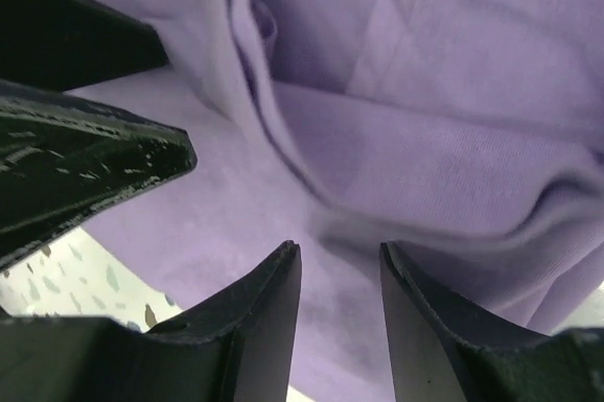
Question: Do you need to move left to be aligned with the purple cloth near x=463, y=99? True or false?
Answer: False

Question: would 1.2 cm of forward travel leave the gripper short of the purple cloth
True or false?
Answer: True

